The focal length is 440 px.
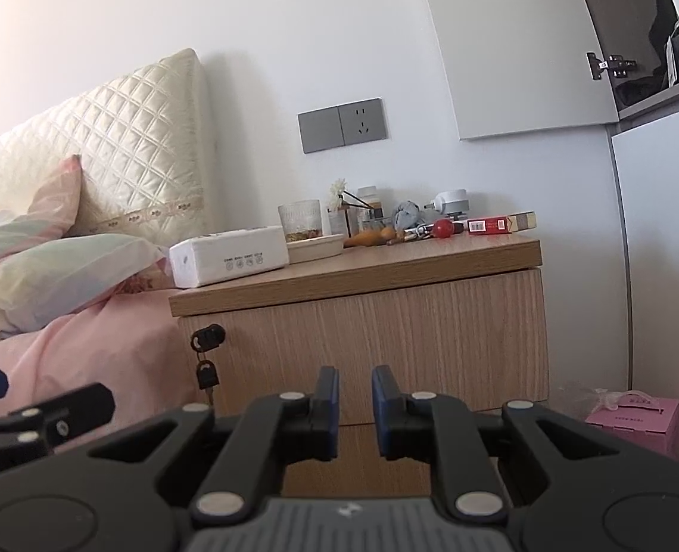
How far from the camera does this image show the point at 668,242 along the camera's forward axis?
623mm

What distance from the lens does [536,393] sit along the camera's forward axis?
0.42m

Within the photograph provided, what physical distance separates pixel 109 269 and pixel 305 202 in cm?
37.6

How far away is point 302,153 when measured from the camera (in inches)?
35.49

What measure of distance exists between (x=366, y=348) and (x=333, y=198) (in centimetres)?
41.6

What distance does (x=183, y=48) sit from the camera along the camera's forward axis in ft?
2.97

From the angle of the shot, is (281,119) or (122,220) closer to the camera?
(122,220)

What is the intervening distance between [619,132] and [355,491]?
2.767ft

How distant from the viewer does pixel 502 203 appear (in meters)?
0.85

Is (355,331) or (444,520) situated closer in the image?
(444,520)

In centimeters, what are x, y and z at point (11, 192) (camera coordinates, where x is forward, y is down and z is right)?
(88.1, -20.7, -83.2)

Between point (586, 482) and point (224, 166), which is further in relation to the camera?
point (224, 166)

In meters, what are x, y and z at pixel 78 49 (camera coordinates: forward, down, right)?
(0.941, -0.616, -0.719)

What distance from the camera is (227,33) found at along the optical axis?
885mm

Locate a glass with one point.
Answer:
(301,219)

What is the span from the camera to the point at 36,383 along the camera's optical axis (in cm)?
35.3

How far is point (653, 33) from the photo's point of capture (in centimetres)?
68.5

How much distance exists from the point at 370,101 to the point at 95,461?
89.6 centimetres

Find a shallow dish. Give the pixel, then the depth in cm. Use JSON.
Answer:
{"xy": [315, 245], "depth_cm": 66.1}

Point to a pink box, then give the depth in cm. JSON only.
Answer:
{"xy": [636, 421], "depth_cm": 58.7}
